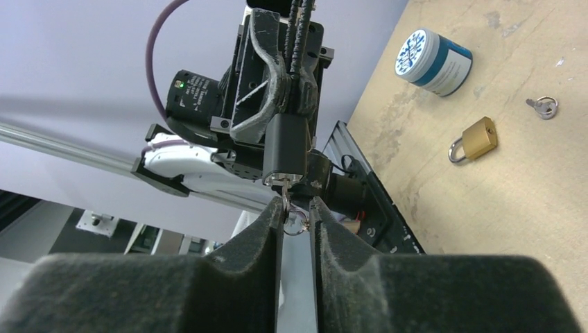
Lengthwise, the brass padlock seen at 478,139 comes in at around 5.8 centimetres.
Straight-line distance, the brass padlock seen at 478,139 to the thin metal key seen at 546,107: 6.1 centimetres.
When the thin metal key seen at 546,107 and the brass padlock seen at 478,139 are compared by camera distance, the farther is the brass padlock.
